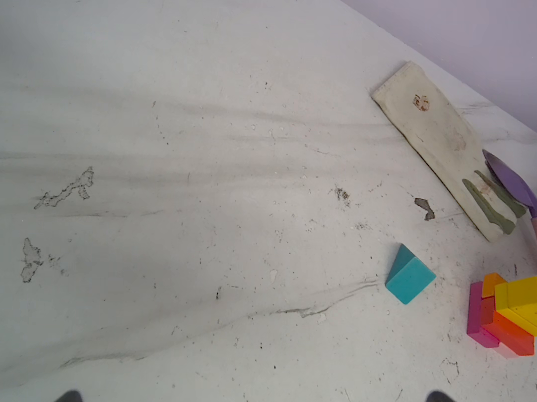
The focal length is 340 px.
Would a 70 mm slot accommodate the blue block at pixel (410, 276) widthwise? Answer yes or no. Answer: yes
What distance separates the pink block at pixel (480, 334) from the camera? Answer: 347 mm
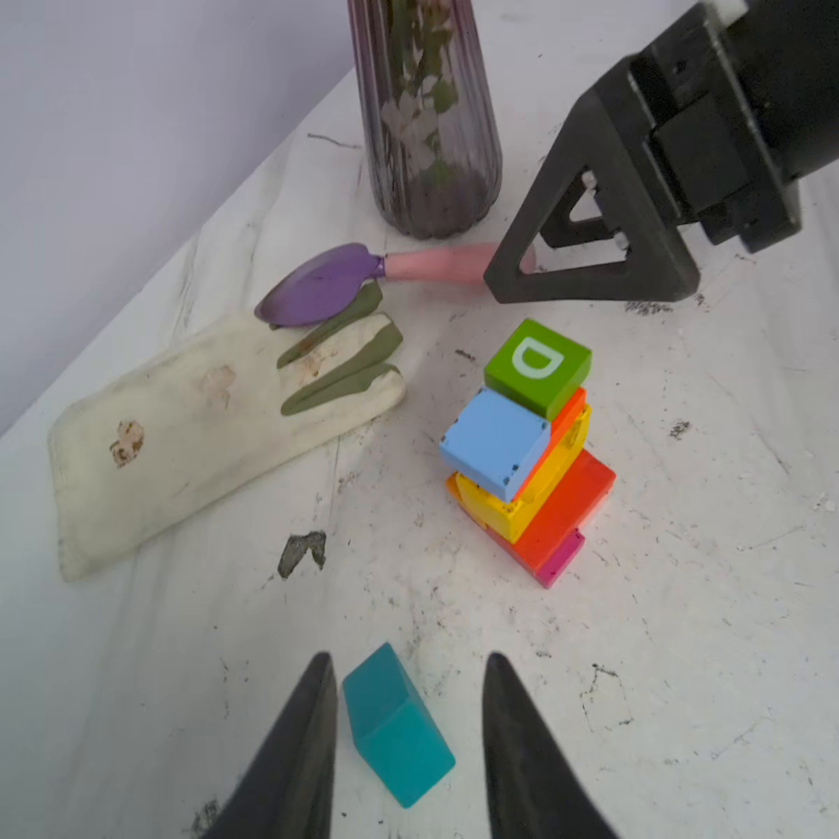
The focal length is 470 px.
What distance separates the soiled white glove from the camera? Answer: 321 mm
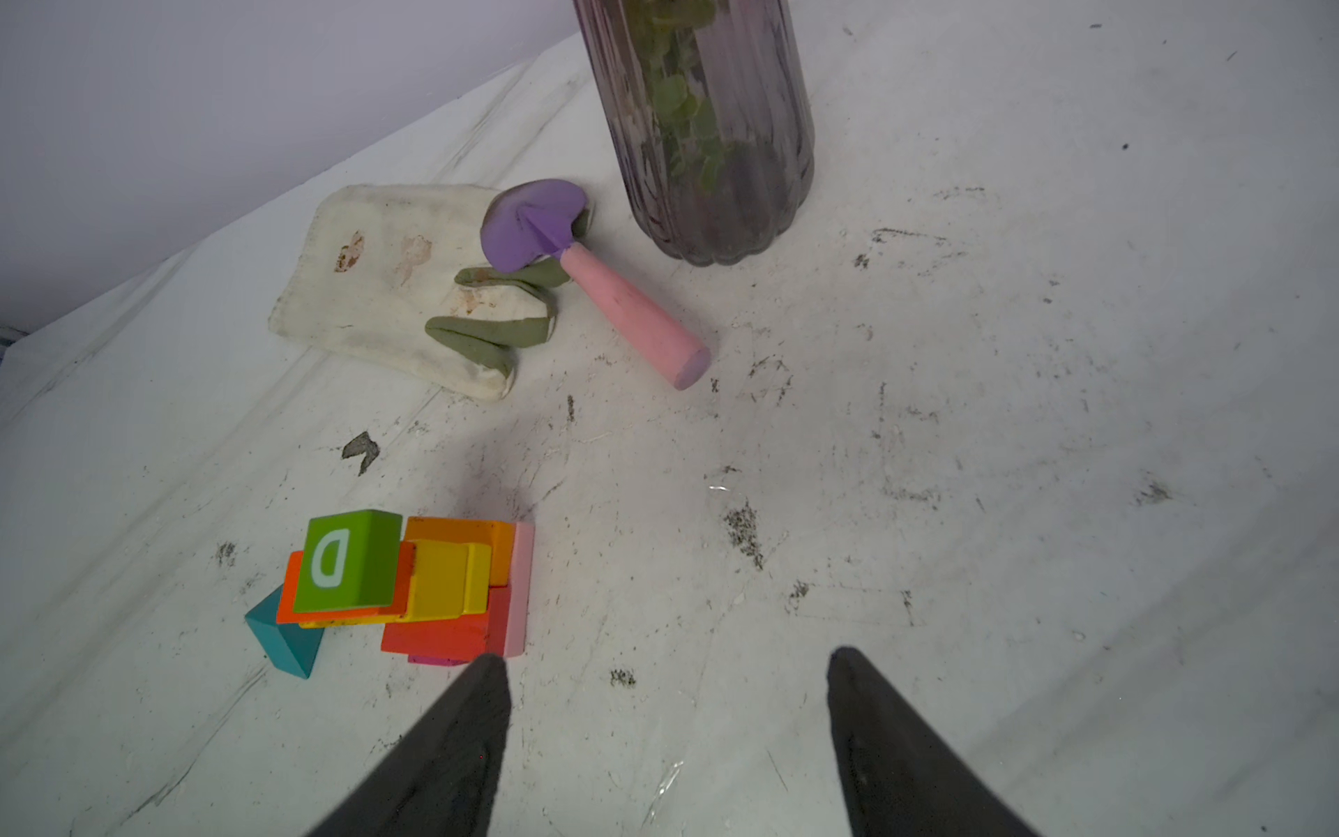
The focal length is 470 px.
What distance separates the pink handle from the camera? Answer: 234 mm
